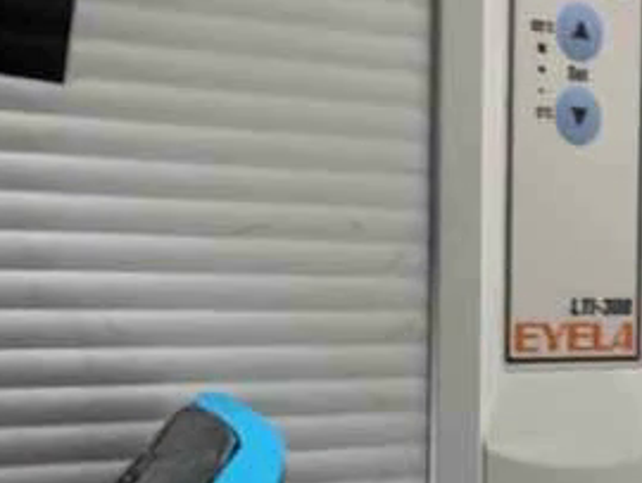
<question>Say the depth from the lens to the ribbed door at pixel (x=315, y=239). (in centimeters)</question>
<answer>Looks like 19.8 centimeters.</answer>
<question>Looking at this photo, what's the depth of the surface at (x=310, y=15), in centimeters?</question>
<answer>I'd say 19.9 centimeters.</answer>
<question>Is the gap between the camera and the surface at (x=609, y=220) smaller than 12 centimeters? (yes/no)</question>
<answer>No</answer>
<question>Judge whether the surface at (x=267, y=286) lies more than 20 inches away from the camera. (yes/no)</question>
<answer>No</answer>
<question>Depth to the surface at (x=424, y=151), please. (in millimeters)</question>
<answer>About 208 millimeters.</answer>
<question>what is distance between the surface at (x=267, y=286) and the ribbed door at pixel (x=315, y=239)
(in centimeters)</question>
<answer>Roughly 1.3 centimeters in a straight line.</answer>
